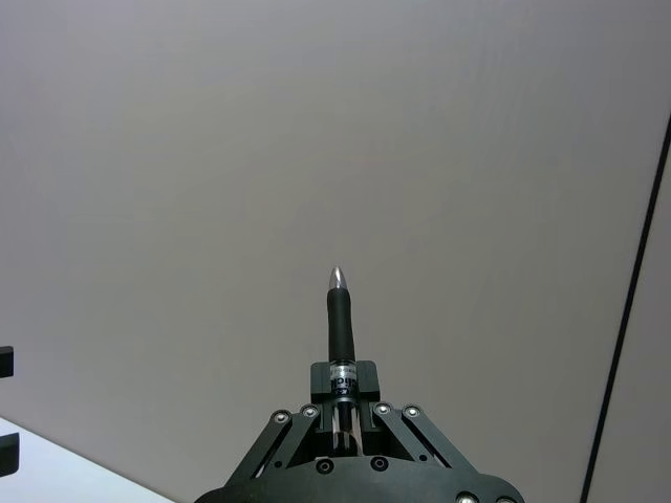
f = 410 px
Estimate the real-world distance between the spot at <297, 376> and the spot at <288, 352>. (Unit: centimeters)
2.2 centimeters

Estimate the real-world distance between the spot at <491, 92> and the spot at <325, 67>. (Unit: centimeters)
13.4 centimeters

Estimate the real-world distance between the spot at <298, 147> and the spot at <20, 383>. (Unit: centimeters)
44.3 centimeters

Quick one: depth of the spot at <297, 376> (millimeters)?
354 millimeters

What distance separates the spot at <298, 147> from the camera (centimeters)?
35.1 centimeters

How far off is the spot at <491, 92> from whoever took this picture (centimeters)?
29.1 centimeters

